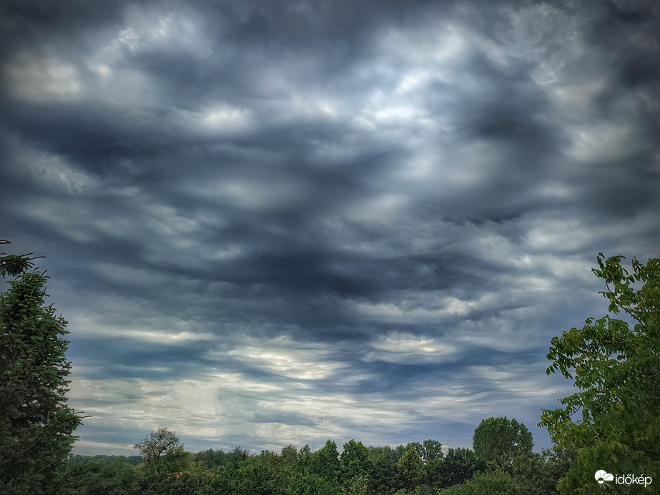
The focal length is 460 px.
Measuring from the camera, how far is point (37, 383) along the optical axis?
2689 centimetres

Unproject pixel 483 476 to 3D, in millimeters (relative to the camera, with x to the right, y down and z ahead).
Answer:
(20365, 30405, 61750)

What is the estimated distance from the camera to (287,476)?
67312mm

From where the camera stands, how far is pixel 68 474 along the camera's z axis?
87.3ft

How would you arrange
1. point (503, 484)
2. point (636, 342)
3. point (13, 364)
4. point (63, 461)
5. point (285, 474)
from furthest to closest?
point (285, 474) > point (503, 484) > point (63, 461) > point (13, 364) > point (636, 342)

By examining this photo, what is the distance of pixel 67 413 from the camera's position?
26781mm

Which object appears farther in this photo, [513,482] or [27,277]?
[513,482]

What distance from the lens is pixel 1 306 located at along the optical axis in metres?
28.1

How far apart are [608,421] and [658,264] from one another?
5.69m

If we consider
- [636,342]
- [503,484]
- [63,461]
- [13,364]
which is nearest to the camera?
[636,342]

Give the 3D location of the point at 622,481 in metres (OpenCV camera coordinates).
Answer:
(7.95, 6.35, 12.62)

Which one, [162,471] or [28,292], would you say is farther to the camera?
[162,471]

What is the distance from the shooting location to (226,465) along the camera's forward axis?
226 ft

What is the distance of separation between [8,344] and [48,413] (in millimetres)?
16377

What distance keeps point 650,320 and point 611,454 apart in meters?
4.68

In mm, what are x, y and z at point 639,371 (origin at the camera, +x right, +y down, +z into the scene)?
(9045, 3624, 13555)

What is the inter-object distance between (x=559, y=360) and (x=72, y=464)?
30110 millimetres

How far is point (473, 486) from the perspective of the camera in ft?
190

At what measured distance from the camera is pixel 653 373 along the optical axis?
13.4 metres

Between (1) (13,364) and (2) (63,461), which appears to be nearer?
(1) (13,364)

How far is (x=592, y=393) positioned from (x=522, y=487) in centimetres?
5776

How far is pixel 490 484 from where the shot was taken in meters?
57.5

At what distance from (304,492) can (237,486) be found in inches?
371
